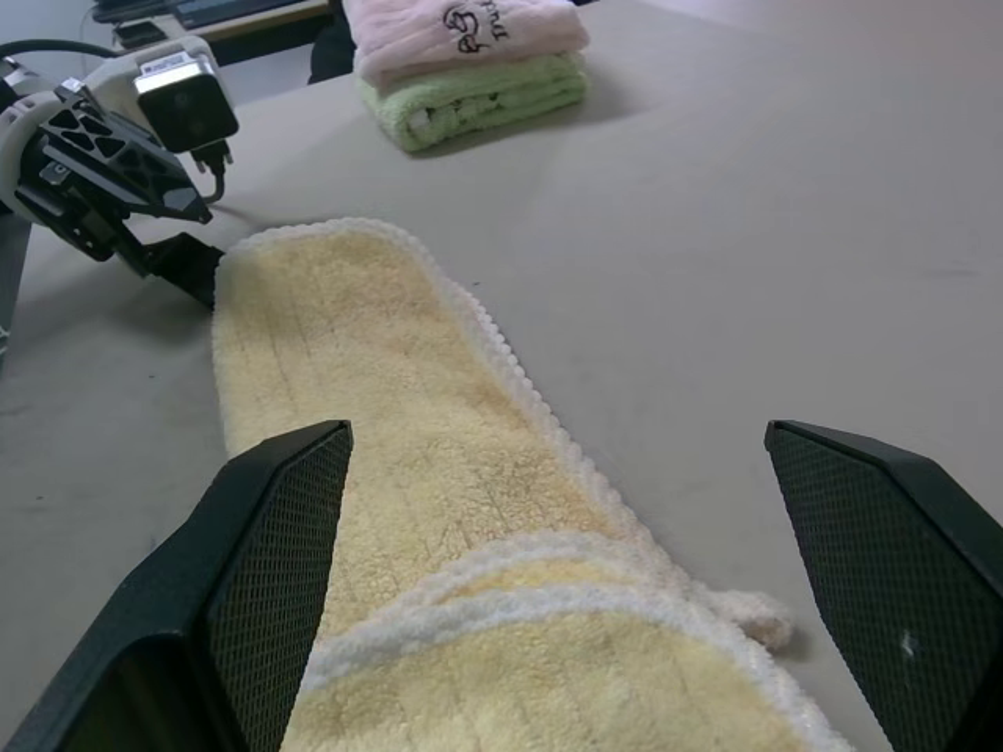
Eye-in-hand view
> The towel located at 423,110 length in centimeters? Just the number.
15.9
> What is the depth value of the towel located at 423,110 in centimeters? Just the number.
43.4
